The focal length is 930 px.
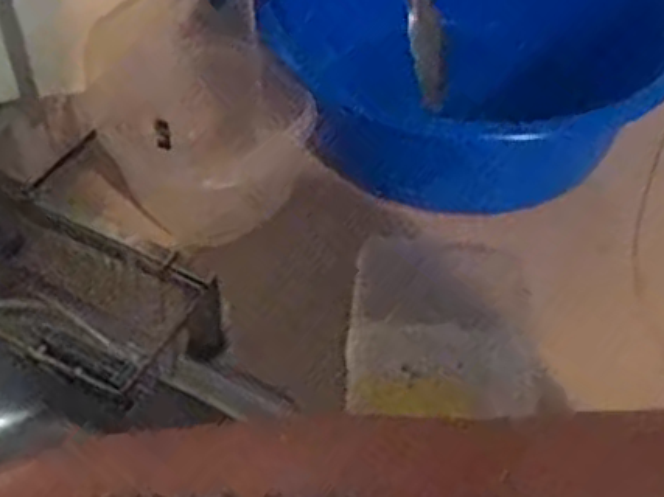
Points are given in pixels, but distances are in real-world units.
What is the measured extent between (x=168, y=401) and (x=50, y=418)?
121mm

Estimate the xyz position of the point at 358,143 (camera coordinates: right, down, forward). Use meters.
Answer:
(0.024, -0.094, 0.828)

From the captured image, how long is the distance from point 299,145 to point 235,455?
1.643 feet

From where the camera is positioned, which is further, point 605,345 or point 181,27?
point 605,345

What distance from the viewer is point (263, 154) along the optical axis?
2.822ft

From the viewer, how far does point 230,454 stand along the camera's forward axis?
15.14 inches

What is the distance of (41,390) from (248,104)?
0.309m

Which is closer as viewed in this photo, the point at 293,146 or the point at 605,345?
the point at 293,146

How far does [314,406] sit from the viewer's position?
28.09 inches

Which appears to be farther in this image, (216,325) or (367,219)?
(367,219)

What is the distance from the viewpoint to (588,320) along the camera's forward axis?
99.0cm

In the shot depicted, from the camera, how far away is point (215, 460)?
384mm

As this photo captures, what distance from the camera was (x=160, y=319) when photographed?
727 millimetres

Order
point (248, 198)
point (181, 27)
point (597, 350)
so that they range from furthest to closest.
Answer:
point (597, 350), point (181, 27), point (248, 198)

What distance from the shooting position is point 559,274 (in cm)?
97.4

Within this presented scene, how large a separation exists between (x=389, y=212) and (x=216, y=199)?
8.17 inches

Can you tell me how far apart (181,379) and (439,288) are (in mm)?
223

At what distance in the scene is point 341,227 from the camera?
0.890 meters

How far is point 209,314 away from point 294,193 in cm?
20.2

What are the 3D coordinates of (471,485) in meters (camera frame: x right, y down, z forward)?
(0.050, 0.084, 0.330)

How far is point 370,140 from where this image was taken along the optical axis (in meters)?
0.826

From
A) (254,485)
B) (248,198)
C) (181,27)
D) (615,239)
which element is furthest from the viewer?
(615,239)

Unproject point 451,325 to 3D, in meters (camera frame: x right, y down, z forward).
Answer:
(0.095, 0.061, 0.737)
